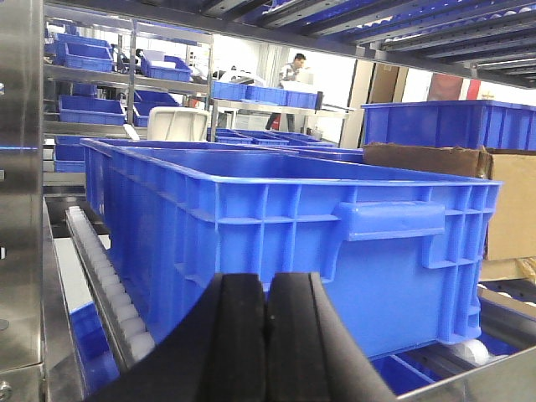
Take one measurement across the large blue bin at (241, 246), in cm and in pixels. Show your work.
Actual span ≈ 44.5 cm
Edge pixels: (111, 235), (480, 266)
Span in pixels = √((480 - 111)² + (266 - 235)²) = 370 px
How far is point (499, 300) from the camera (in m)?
0.507
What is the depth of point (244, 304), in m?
0.095
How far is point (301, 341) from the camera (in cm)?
8.2
